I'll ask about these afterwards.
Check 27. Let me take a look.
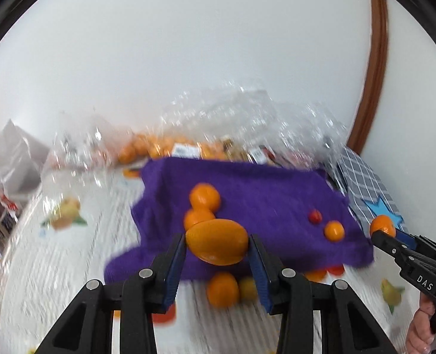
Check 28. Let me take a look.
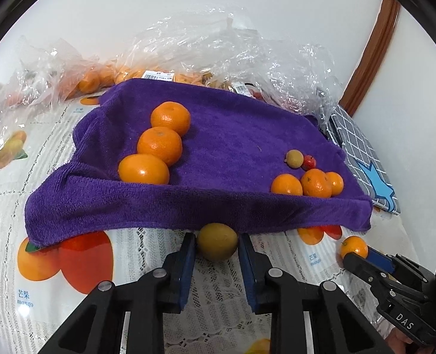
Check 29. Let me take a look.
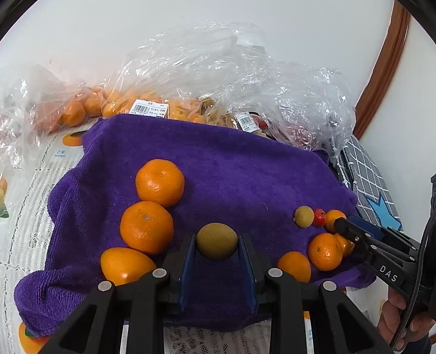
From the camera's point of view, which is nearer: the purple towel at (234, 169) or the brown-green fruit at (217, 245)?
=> The brown-green fruit, I think.
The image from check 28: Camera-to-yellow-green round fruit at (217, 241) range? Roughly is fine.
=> Close to 108 mm.
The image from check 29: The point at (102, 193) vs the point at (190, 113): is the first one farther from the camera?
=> nope
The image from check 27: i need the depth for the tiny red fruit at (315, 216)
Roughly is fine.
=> The depth is 272 mm.
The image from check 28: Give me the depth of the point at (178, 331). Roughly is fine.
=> Roughly 78 mm from the viewpoint.
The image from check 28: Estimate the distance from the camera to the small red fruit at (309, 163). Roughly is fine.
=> Roughly 230 mm from the viewpoint.
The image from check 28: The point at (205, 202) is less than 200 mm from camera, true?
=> yep
